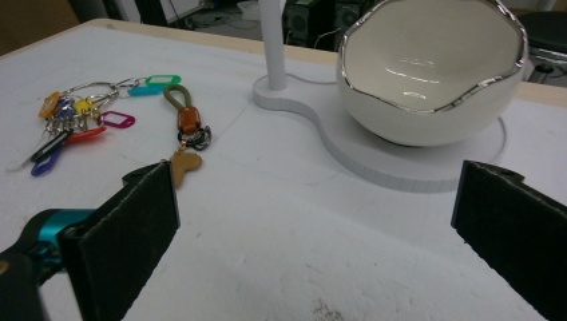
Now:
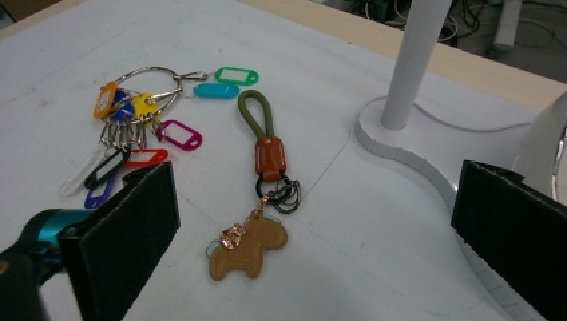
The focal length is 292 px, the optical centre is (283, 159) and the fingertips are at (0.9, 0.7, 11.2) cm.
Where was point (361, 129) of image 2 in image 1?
[256, 93]
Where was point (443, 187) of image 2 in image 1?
[312, 117]
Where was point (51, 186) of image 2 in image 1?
out of view
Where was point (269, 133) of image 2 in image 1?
[188, 106]
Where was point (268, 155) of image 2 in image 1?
[186, 117]
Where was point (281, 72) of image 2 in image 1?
[198, 74]
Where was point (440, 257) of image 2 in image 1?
[312, 155]
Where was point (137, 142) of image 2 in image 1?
[78, 128]
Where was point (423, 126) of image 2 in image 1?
[298, 85]
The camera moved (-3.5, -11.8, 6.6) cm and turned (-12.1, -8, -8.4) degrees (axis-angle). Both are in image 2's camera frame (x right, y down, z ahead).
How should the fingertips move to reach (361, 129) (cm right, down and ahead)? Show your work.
Same point in image 1: (256, 93)
Lens distortion: small
With the camera's turn undone = (256, 93) rotated by (12.1, 8, 8.4) degrees = (312, 24)
Parallax in y = 24 - 129 = -105 px
Pixels from centre = 24 - 159 = -135 px
Depth = (focal length · move down - pixels from centre · move ahead) / parallax = (292 · (-11.8) - (-135) · 6.6) / (-105) = (-3445.6 - (-891)) / (-105) = -2554.6 / (-105) = 24.3 cm
Right of the camera = (x - centre x) · depth / focal length = (361 - 283) · 24.3 / 292 = 6.5 cm
Down from the camera = (y - centre y) · depth / focal length = (129 - 159) · 24.3 / 292 = -2.5 cm
From the fingertips = (right, down, depth) - fingertips = (6.5, -2.5, 24.3) - (0.9, 0.7, 11.2) = (5.6, -3.2, 13.1) cm
Between the fingers? no
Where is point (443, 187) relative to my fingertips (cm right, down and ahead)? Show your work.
Same point in image 1: (312, 117)
Lens distortion: small
With the camera's turn undone = (312, 117) rotated by (12.1, 8, 8.4) degrees = (368, 58)
Parallax in y = 58 - 187 = -129 px
Pixels from centre = 58 - 159 = -101 px
Depth = (focal length · move down - pixels from centre · move ahead) / parallax = (292 · (-11.8) - (-101) · 6.6) / (-129) = (-3445.6 - (-666.6)) / (-129) = -2779 / (-129) = 21.5 cm
Right of the camera = (x - centre x) · depth / focal length = (443 - 283) · 21.5 / 292 = 11.8 cm
Down from the camera = (y - centre y) · depth / focal length = (187 - 159) · 21.5 / 292 = 2.1 cm
From the fingertips = (right, down, depth) - fingertips = (11.8, 2.1, 21.5) - (0.9, 0.7, 11.2) = (10.9, 1.4, 10.3) cm
Between the fingers? no
